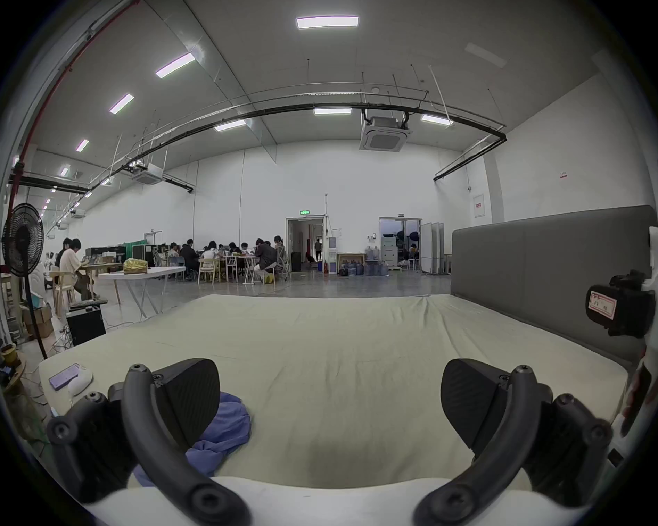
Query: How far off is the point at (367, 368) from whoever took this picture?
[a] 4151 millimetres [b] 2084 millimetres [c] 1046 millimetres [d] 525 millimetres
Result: [d]
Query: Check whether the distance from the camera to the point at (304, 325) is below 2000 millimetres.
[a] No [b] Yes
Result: [b]
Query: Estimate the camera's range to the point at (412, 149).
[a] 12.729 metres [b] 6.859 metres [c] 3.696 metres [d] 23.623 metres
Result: [b]
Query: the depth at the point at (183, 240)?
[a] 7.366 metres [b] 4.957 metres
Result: [a]
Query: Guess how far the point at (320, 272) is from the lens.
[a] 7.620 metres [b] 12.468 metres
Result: [a]
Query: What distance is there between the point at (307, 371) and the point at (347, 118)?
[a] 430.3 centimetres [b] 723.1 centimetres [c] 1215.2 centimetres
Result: [b]
